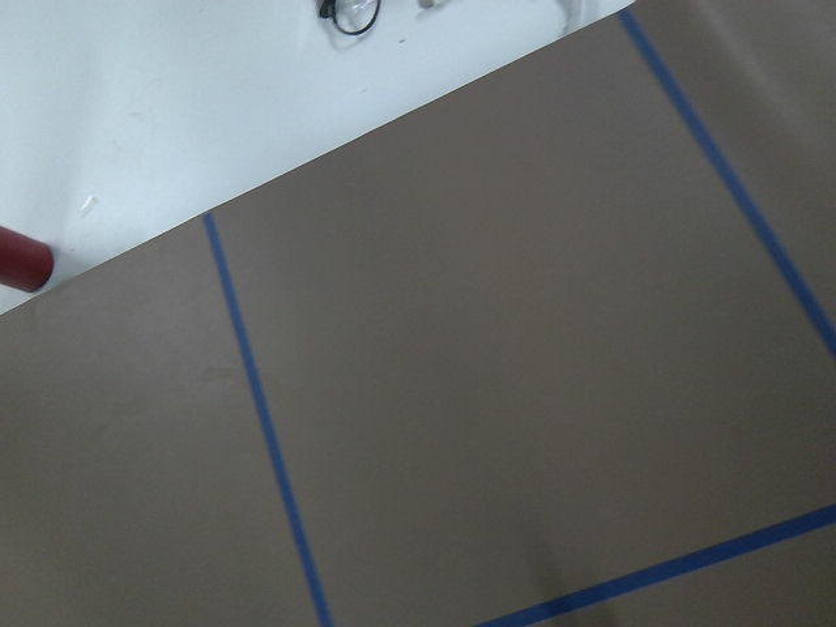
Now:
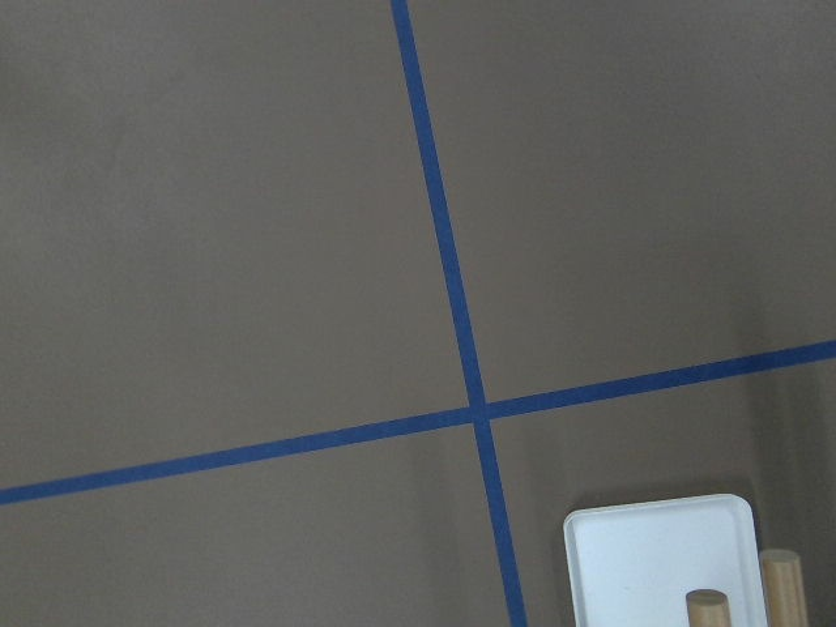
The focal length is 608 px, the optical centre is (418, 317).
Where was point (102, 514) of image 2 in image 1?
out of view
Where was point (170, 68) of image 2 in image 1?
[97, 445]
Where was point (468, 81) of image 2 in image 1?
[291, 414]
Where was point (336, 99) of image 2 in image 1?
[204, 446]
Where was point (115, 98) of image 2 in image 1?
[64, 473]
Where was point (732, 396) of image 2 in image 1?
out of view
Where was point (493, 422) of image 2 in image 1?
out of view
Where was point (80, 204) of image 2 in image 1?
[46, 557]
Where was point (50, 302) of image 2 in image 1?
out of view
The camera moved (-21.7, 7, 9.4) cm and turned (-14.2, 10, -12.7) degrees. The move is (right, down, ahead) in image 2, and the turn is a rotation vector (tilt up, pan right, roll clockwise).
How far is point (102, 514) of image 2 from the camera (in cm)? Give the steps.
Match in image 1: out of view, so can't triangulate
Depth: about 37.9 cm
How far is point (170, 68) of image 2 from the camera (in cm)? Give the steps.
Match in image 1: (97, 445)
Lens distortion: small
With the camera's turn undone = (97, 445) rotated by (14.2, -10, 12.7) degrees = (-57, 205)
Parallax in x = -57 - 170 = -227 px
Pixels from centre = -57 - 418 = -475 px
Depth = (focal length * move right - pixels from centre * move ahead) / parallax = (608 * (-21.7) - (-475) * 9.4) / (-227) = (-13193.6 - (-4465)) / (-227) = -8728.6 / (-227) = 38.5 cm
